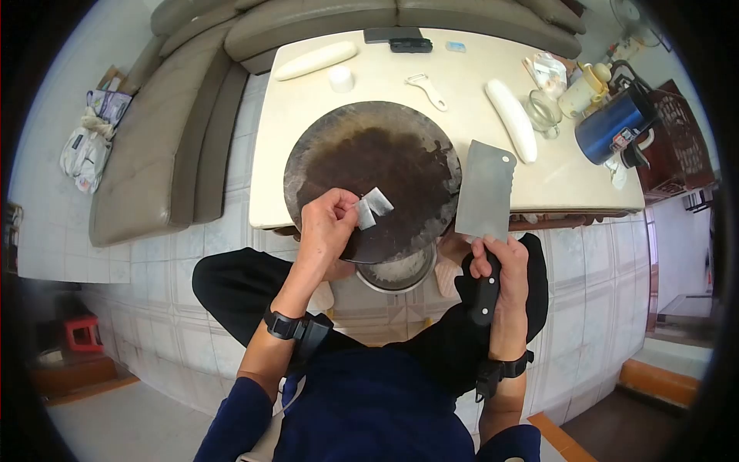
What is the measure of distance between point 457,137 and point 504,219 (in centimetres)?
21.8

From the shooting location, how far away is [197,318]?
945mm

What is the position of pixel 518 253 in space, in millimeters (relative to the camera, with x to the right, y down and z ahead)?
(199, 14, 267)

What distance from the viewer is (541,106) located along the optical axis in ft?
1.233

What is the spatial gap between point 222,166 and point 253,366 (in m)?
0.966

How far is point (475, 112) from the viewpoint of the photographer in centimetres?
42.2

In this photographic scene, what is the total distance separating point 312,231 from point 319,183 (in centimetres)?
12.9

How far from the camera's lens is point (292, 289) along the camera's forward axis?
29.8cm

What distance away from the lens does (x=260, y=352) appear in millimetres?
290

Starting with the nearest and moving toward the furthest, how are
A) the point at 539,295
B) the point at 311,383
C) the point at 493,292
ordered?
the point at 493,292 → the point at 311,383 → the point at 539,295

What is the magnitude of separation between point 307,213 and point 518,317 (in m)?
0.313

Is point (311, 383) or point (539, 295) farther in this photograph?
point (539, 295)

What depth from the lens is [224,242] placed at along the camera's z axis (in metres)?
0.956

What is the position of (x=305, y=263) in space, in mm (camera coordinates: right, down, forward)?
(-80, 25, 298)

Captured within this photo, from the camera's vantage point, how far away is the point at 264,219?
44.0cm

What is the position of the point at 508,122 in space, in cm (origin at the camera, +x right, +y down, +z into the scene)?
(29.9, -25.7, 38.9)

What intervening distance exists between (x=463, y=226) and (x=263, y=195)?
0.382 meters

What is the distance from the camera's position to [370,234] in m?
0.379

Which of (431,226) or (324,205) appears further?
(431,226)

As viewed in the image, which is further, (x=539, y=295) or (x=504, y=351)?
(x=539, y=295)

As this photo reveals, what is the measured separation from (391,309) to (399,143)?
24.88 inches

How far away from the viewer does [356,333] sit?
2.823 ft

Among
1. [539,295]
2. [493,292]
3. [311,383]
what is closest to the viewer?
[493,292]
